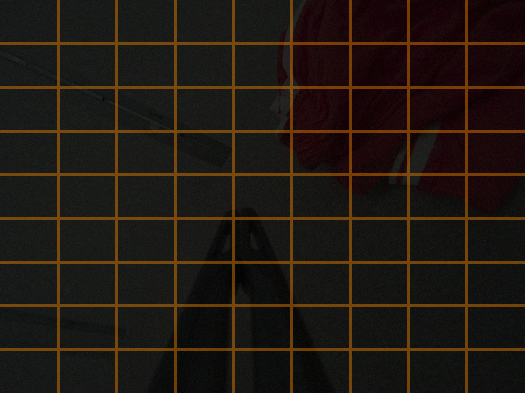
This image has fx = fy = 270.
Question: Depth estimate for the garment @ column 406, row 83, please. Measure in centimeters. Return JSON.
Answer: {"result_cm": 16.4}

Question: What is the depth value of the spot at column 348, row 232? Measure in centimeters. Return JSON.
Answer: {"result_cm": 20.3}

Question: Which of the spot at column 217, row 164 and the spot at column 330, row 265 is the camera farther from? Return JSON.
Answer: {"result": "spot at column 217, row 164"}

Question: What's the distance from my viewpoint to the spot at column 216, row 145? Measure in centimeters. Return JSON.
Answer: {"result_cm": 79.6}

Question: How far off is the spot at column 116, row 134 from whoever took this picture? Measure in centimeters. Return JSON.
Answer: {"result_cm": 69.6}

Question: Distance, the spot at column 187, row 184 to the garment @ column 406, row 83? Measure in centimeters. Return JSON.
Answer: {"result_cm": 74.6}

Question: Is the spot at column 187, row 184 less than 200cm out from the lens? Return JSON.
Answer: {"result": true}

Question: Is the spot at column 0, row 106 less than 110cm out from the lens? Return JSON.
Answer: {"result": true}

